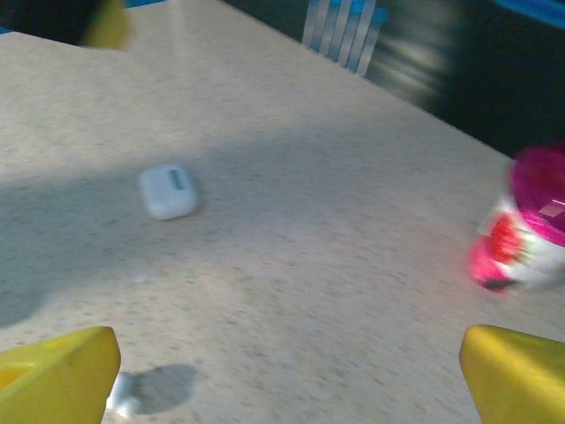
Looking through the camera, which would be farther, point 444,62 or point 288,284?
point 444,62

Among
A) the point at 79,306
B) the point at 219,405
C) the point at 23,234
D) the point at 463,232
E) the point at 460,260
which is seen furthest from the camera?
the point at 463,232

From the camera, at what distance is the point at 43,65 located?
44.0cm

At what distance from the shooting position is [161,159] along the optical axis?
35.6cm

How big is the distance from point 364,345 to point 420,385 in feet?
0.15

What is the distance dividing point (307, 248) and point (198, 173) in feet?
0.45

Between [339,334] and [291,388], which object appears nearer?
[291,388]

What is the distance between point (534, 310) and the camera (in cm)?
29.3

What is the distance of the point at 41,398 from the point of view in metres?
0.07

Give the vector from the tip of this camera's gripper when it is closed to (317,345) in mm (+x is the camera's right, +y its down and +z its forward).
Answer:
(23, 61, 159)

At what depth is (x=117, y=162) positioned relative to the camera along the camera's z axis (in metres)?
0.35

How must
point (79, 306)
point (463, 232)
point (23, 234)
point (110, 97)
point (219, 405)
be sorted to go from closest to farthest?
point (219, 405) → point (79, 306) → point (23, 234) → point (463, 232) → point (110, 97)

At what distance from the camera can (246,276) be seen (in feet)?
0.93

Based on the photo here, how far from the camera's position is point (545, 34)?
1.158 feet

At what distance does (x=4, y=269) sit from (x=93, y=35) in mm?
195

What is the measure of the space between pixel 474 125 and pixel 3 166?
53.4 centimetres

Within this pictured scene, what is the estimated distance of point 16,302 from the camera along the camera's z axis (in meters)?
0.25

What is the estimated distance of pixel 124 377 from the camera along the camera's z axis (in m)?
0.21

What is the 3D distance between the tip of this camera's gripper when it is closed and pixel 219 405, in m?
0.16

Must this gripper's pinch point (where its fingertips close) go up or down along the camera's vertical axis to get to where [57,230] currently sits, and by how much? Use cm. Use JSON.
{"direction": "up", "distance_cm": 2.2}

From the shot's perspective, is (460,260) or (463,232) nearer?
(460,260)

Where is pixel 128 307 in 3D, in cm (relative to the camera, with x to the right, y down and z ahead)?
(-11.5, 6.8, 25.4)

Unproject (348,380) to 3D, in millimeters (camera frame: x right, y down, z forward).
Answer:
(45, 115, 239)

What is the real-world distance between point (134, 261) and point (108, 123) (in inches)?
7.52

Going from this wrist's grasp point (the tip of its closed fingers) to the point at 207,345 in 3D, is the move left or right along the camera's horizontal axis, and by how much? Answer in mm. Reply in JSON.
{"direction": "left", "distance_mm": 56}

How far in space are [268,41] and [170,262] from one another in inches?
16.97

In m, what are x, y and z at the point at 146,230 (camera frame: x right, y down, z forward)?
(-0.119, 0.013, 0.299)
